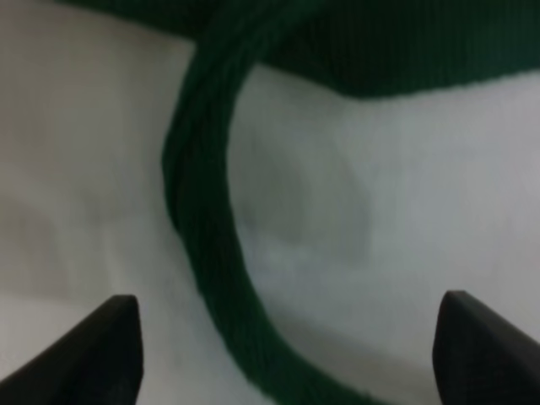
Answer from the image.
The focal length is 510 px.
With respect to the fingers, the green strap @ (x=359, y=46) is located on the right.
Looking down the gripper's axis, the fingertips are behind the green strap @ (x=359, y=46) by 6.1 cm.
